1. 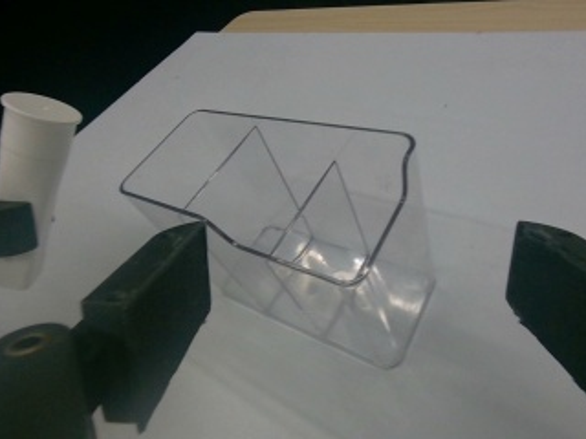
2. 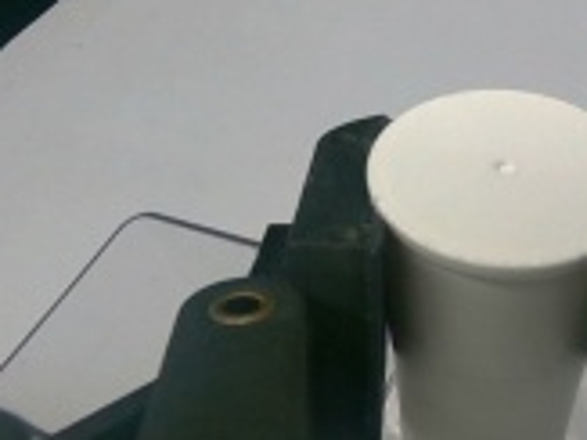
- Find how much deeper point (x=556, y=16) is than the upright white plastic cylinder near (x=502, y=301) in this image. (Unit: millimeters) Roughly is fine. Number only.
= 305
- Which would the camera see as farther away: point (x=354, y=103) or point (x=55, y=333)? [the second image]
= point (x=354, y=103)
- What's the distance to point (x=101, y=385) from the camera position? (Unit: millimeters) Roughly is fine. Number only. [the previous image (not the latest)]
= 68
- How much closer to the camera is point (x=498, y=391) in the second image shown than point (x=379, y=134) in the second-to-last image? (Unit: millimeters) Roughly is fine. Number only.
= 78
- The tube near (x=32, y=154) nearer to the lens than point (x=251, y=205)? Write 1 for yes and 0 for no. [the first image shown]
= 1
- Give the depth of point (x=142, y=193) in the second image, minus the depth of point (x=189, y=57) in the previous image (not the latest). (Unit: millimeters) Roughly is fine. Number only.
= -149
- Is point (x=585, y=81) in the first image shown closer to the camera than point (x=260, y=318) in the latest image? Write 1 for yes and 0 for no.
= 0
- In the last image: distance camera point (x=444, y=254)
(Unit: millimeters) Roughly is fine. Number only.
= 74
